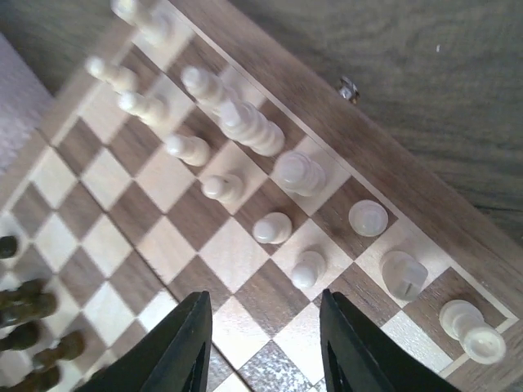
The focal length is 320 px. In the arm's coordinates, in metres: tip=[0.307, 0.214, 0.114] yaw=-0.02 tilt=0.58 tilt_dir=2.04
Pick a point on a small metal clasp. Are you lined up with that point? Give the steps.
Small metal clasp: pixel (350, 89)
Spot straight below the gripper: (294, 282)
Offset right in the image ≈ 0.024 m
Offset up in the image ≈ 0.096 m
Image right, in the arm's axes = (cos(yaw), sin(yaw)) = (cos(-0.02), sin(-0.02)) = (1.000, -0.020)
Image up, in the arm's axes = (-sin(yaw), cos(yaw)) = (0.020, 1.000)
Move = offset right · image right + offset up · image up = 0.024 · (1.000, -0.020) + 0.096 · (0.020, 1.000) = (0.026, 0.096) m
New position = tip + move = (0.307, 0.214) + (0.026, 0.096) = (0.333, 0.310) m
Distance to move = √(0.026² + 0.096²) = 0.099 m
Lined up (within 0.02 m)? 0.099 ≥ 0.02, so no
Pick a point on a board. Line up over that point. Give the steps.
Board: pixel (238, 254)
Spot straight below the gripper: (294, 282)
Offset right in the image ≈ -0.036 m
Offset up in the image ≈ 0.007 m
Image right, in the arm's axes = (cos(yaw), sin(yaw)) = (cos(-0.02), sin(-0.02)) = (1.000, -0.020)
Image up, in the arm's axes = (-sin(yaw), cos(yaw)) = (0.020, 1.000)
Move = offset right · image right + offset up · image up = -0.036 · (1.000, -0.020) + 0.007 · (0.020, 1.000) = (-0.036, 0.008) m
New position = tip + move = (0.307, 0.214) + (-0.036, 0.008) = (0.271, 0.222) m
Distance to move = √((-0.036)² + 0.008²) = 0.037 m
Lined up before the move (within 0.02 m)? 0.037 ≥ 0.02, so no
